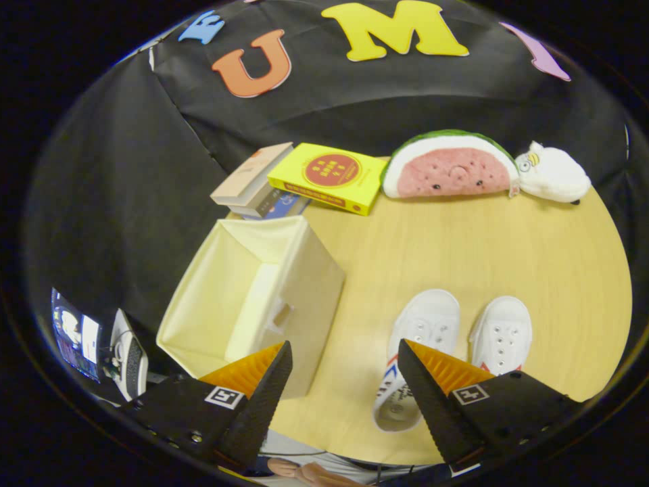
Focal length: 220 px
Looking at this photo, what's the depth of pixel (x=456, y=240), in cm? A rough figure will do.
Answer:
33 cm.
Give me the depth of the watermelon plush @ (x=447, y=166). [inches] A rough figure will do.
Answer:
13 in.
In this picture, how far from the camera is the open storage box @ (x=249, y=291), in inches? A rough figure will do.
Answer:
17 in.
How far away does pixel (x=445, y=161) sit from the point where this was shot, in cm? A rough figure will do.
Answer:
33 cm.
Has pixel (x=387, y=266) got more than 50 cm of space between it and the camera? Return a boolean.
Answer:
False
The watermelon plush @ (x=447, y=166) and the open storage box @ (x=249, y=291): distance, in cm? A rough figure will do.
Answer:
49 cm.
